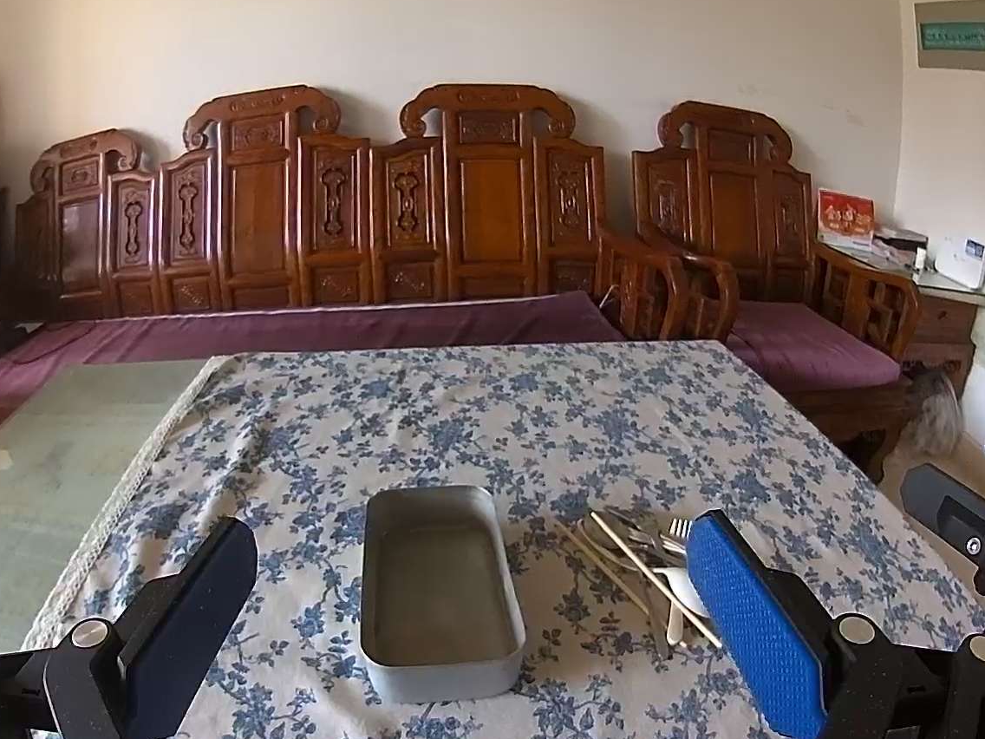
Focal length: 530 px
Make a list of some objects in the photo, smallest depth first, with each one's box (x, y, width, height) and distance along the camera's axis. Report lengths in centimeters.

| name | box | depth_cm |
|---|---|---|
| gray metal tray | [360, 486, 165, 217] | 42.8 |
| purple seat cushion | [727, 301, 174, 92] | 118.1 |
| wooden armchair | [633, 101, 286, 379] | 153.8 |

